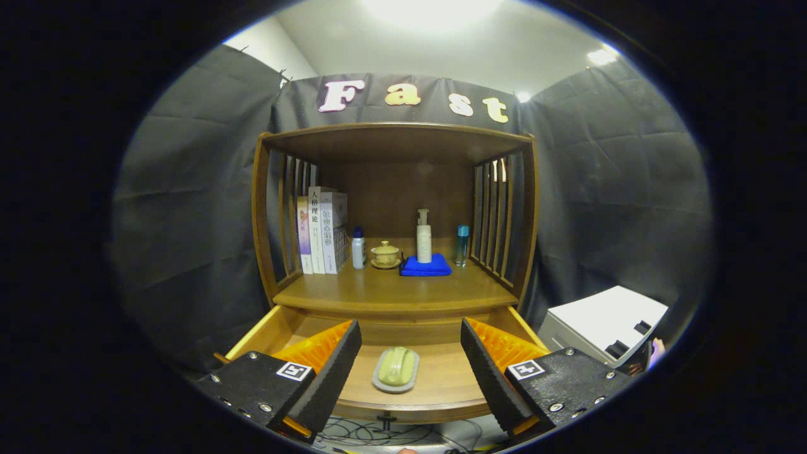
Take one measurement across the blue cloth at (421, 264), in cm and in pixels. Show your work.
True span ≈ 12.7 cm
Edges: (404, 264), (448, 264)
Span in the image = 448 − 404 = 44 px
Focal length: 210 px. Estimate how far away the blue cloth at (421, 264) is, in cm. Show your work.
Depth = focal length × true span / span in the image = 210 × 12.7 / 44 = 60.6 cm
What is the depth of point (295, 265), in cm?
48.8
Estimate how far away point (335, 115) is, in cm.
97.5
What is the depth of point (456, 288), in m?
0.466
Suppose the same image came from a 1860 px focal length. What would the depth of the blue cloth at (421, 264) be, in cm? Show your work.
Depth = focal length × true span / span in the image = 1860 × 12.7 / 44 = 536.9 cm
